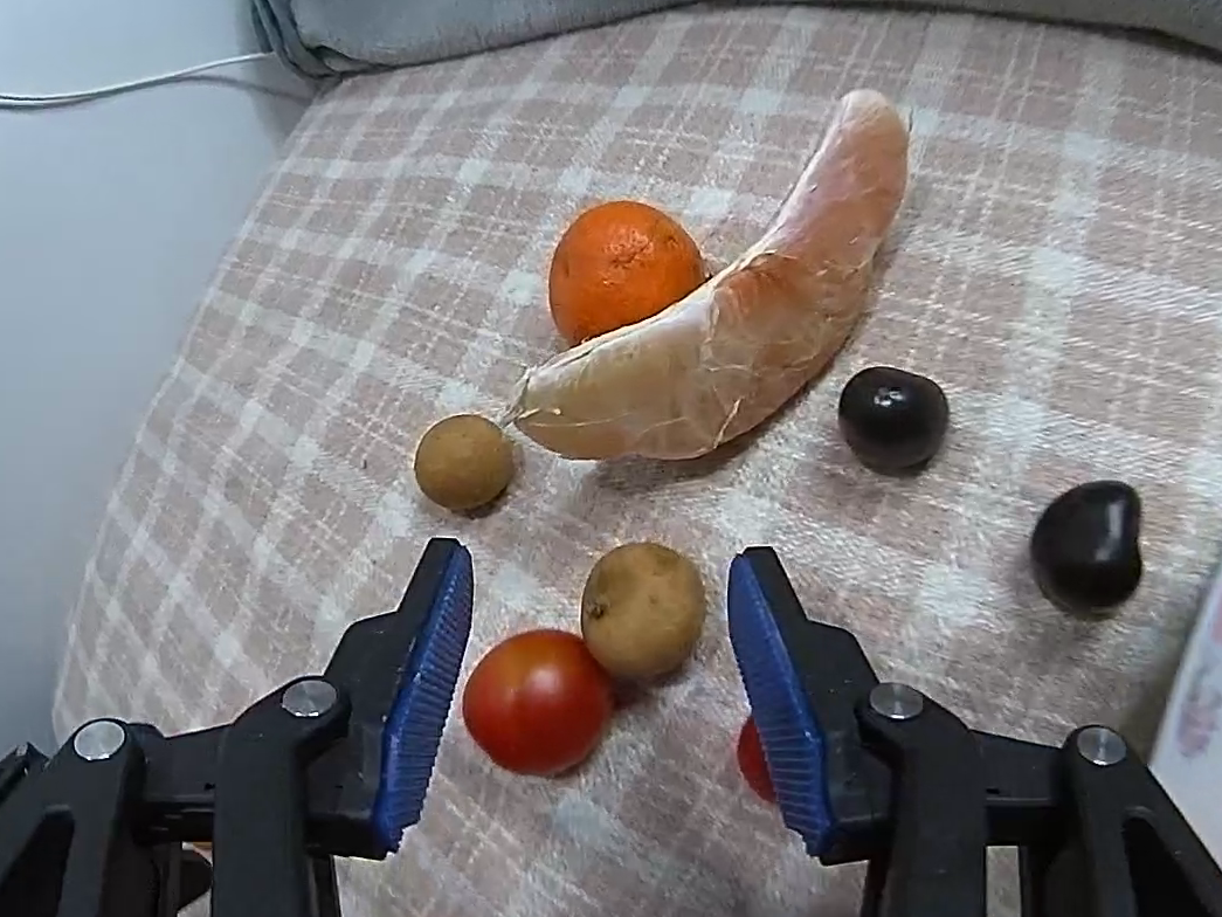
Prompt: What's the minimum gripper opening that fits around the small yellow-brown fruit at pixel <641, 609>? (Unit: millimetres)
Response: Approximately 24 millimetres.

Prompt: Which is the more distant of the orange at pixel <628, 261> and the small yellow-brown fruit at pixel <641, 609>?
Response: The orange sits farther back.

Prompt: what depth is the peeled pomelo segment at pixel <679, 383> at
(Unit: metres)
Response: Close to 0.145 metres.

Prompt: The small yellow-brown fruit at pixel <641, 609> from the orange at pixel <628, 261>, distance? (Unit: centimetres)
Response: That's roughly 7.6 centimetres.

